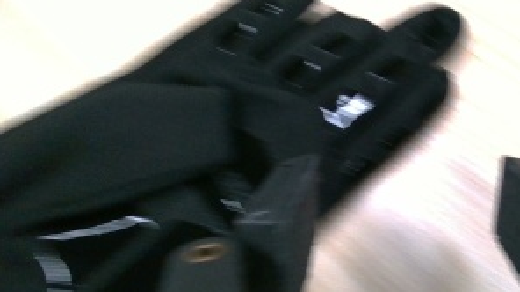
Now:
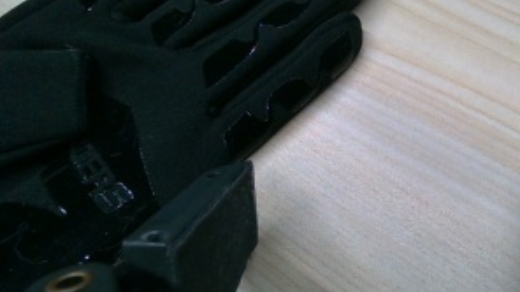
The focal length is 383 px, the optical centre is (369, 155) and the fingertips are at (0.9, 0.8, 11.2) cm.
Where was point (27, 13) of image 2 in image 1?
[178, 52]
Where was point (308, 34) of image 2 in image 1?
[408, 86]
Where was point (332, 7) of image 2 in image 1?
[429, 63]
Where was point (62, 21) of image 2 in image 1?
[206, 62]
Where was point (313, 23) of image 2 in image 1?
[412, 76]
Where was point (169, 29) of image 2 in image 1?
[294, 74]
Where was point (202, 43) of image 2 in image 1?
[323, 89]
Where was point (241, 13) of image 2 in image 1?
[353, 63]
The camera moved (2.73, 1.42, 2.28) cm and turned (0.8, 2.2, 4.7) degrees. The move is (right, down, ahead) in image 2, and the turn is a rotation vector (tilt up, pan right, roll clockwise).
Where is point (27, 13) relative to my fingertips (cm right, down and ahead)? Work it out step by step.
Match in image 1: (178, 52)
Lens distortion: small
Corrected for the turn = (178, 52) rotated by (-0.8, -2.2, -4.7) degrees = (152, 72)
Parallax in x = 152 - 27 = 125 px
Pixels from centre = 152 - 369 = -217 px
Depth = (focal length * move right - pixels from centre * move ahead) / parallax = (383 * 2.73 - (-217) * 2.28) / 125 = (1045.59 - (-494.76)) / 125 = 1540.35 / 125 = 12.3 cm
Right of the camera = (x - centre x) * depth / focal length = (27 - 369) * 12.3 / 383 = -11.0 cm
Down from the camera = (y - centre y) * depth / focal length = (13 - 155) * 12.3 / 383 = -4.6 cm
Offset = (right, down, depth) - fingertips = (-11.0, -4.6, 12.3) - (0.9, 0.8, 11.2) = (-11.9, -5.4, 1.1) cm
If I closed now, would that point be between the fingertips? no
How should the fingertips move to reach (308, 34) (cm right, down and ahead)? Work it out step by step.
Match in image 1: (408, 86)
Lens distortion: small
Corrected for the turn = (408, 86) rotated by (-0.8, -2.2, -4.7) degrees = (388, 89)
Parallax in x = 388 - 308 = 80 px
Pixels from centre = 388 - 369 = 19 px
Depth = (focal length * move right - pixels from centre * move ahead) / parallax = (383 * 2.73 - 19 * 2.28) / 80 = (1045.59 - 43.32) / 80 = 1002.27 / 80 = 12.5 cm
Right of the camera = (x - centre x) * depth / focal length = (308 - 369) * 12.5 / 383 = -2.0 cm
Down from the camera = (y - centre y) * depth / focal length = (34 - 155) * 12.5 / 383 = -3.9 cm
Offset = (right, down, depth) - fingertips = (-2.0, -3.9, 12.5) - (0.9, 0.8, 11.2) = (-2.9, -4.7, 1.3) cm
If I closed now, would that point be between the fingertips? no
